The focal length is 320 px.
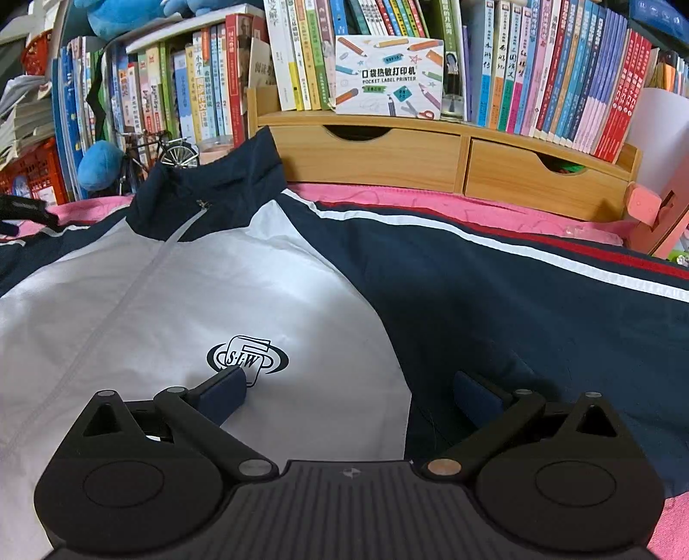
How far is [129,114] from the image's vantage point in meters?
0.34

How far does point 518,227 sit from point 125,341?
0.34 metres

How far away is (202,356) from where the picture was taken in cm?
15.3

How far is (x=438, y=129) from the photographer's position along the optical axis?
0.31m

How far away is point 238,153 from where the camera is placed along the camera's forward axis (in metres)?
0.29

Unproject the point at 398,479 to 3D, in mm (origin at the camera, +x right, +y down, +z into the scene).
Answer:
(9, 34, 54)

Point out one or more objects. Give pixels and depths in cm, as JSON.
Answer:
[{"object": "pink cloth", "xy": [474, 211], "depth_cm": 31.3}, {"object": "jacket", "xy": [241, 293], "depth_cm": 18.7}, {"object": "navy sleeve", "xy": [495, 302], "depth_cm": 17.5}, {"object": "printed oval logo", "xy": [248, 358], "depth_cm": 15.5}, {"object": "white label-printer box", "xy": [389, 76], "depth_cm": 28.2}, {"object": "small model bicycle", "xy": [166, 151], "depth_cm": 37.9}]

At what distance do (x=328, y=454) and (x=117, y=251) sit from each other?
0.841 feet

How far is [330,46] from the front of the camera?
314 mm

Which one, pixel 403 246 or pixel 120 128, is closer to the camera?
pixel 403 246

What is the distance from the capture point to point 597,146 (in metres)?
0.30

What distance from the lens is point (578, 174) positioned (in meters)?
0.29

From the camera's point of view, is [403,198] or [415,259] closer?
[415,259]

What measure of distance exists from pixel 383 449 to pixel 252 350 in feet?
0.27

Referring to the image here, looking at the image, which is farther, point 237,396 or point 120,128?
point 120,128

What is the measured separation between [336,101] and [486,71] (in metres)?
0.18

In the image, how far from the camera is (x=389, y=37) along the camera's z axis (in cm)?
25.5

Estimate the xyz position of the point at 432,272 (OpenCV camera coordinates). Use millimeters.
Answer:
(49, -15, 192)
